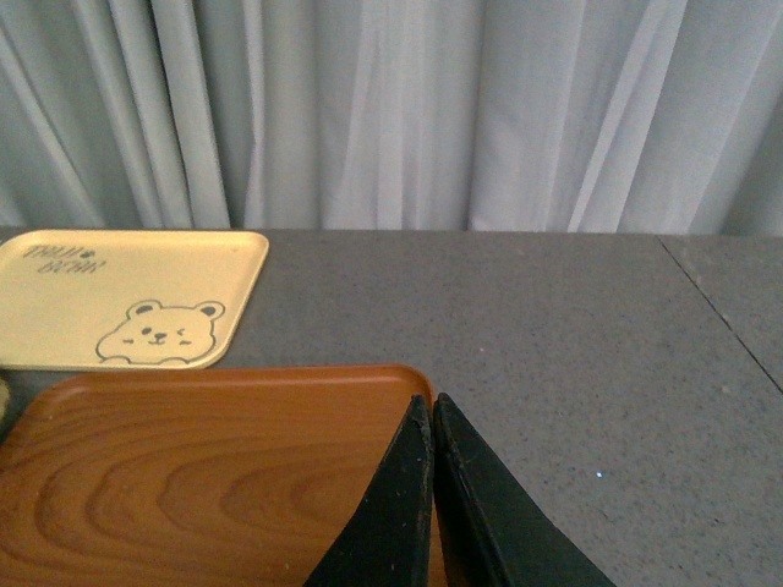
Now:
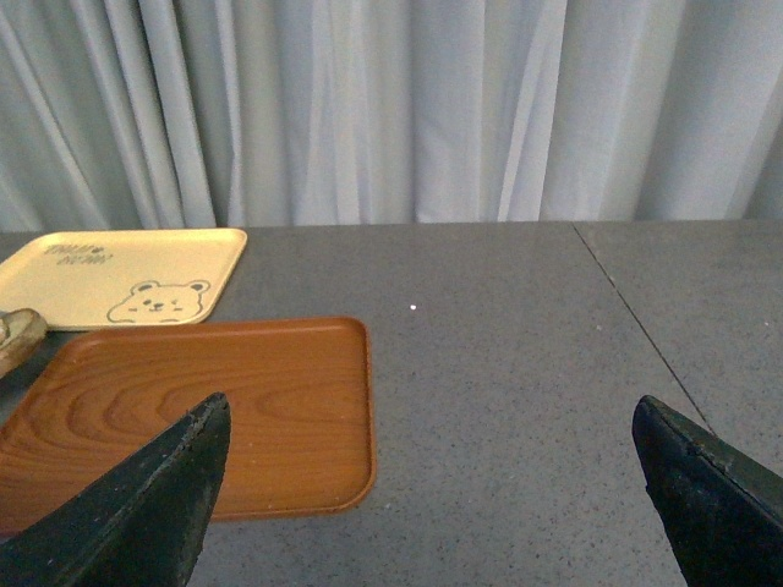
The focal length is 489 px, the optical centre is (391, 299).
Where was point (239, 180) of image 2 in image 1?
[259, 174]
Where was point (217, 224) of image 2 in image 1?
[231, 224]
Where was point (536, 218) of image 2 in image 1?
[614, 229]
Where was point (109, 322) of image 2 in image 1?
[97, 358]
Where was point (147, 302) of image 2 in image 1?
[146, 331]
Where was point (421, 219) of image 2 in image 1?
[476, 225]
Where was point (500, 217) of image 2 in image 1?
[572, 226]
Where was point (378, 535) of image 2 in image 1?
out of view
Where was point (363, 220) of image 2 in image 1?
[407, 224]
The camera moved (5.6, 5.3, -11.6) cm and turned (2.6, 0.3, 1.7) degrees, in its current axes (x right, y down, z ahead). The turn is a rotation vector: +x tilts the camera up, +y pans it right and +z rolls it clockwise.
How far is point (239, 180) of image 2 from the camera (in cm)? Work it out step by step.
In image 1: (259, 174)
Lens distortion: small
Without the rotation = (259, 174) rotated by (-2.6, -0.3, -1.7) degrees = (254, 201)
Disparity in y = 201 - 180 = 21 px
Pixels from centre = 201 - 299 = -98 px
Depth = (focal length · move down - pixels from centre · move ahead) / disparity = (489 · 5.3 - (-98) · (-11.6)) / 21 = (2591.7 - 1136.8) / 21 = 1454.9 / 21 = 69.3 cm
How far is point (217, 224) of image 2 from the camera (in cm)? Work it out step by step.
In image 1: (231, 224)
Lens distortion: small
Without the rotation = (231, 224) rotated by (-2.6, -0.3, -1.7) degrees = (227, 251)
Disparity in y = 251 - 224 = 27 px
Pixels from centre = 251 - 299 = -48 px
Depth = (focal length · move down - pixels from centre · move ahead) / disparity = (489 · 5.3 - (-48) · (-11.6)) / 27 = (2591.7 - 556.8) / 27 = 2034.9 / 27 = 75.4 cm
